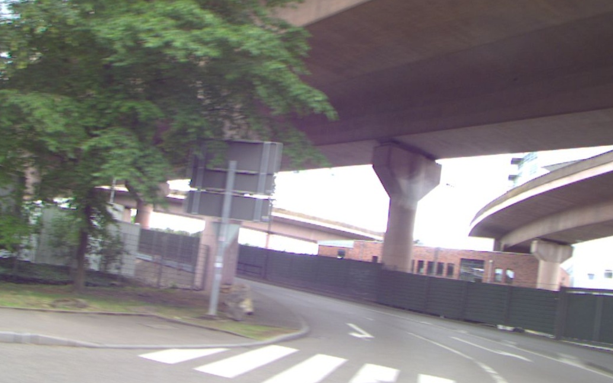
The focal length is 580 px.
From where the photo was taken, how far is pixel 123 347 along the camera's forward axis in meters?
8.50

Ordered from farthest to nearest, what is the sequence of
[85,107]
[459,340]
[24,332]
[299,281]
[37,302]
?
[299,281], [459,340], [85,107], [37,302], [24,332]

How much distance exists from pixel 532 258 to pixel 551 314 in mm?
43816

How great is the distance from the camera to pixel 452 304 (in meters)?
33.1

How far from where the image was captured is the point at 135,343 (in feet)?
29.2

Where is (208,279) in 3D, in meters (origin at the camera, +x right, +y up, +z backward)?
(-4.90, -4.21, -28.69)

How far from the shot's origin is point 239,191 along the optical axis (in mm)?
14794

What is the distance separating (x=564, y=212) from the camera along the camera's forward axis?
59.3m

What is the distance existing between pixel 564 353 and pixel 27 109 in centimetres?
1810

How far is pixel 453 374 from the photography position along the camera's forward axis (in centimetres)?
1094

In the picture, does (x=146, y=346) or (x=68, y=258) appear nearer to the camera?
(x=146, y=346)

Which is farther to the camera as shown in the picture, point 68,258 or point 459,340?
point 68,258

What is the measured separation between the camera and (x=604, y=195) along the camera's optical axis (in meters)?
52.3

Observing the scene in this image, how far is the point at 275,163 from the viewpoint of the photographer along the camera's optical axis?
48.4 ft

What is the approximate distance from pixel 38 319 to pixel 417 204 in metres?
31.5

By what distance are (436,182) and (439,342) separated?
23.6 metres

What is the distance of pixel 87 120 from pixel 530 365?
12.1 m

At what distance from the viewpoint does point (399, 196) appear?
3859 cm

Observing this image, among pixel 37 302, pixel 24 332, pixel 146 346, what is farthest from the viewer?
pixel 37 302

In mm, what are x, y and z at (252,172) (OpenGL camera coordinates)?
(-1373, 450, -14799)

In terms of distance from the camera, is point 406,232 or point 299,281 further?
point 299,281

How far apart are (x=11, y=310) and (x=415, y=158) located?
31.6 meters

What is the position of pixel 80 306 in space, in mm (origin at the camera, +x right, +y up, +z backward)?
(-4758, -2311, -11718)
